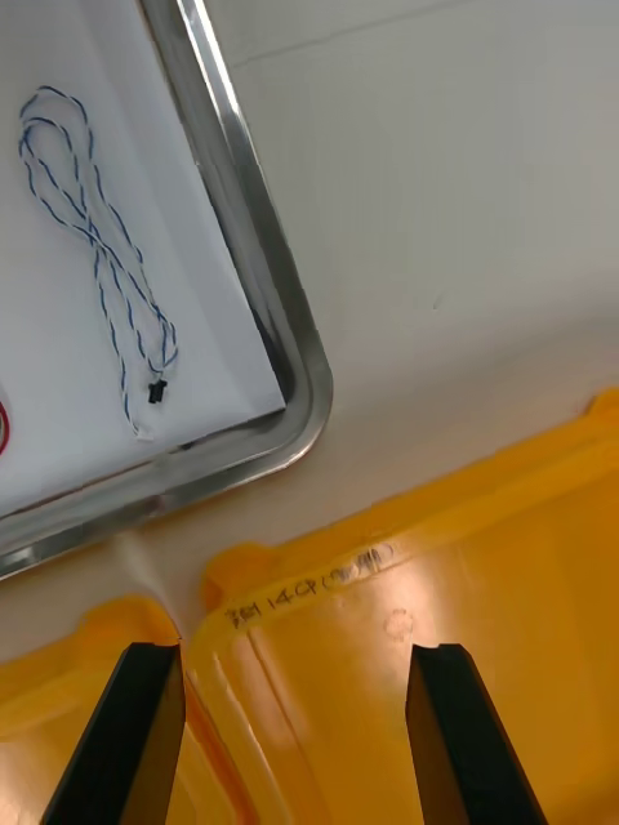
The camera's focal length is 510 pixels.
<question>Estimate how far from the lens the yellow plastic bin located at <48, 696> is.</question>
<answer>20.8 cm</answer>
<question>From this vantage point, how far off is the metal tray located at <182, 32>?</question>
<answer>20.7 cm</answer>
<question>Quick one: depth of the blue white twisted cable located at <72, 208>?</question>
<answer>23.5 cm</answer>
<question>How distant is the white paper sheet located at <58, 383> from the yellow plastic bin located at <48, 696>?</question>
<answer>13.8 cm</answer>
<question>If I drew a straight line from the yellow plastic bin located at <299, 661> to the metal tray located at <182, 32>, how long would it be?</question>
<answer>32.2 cm</answer>
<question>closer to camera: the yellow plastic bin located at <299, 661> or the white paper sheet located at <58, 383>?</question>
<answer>The white paper sheet</answer>
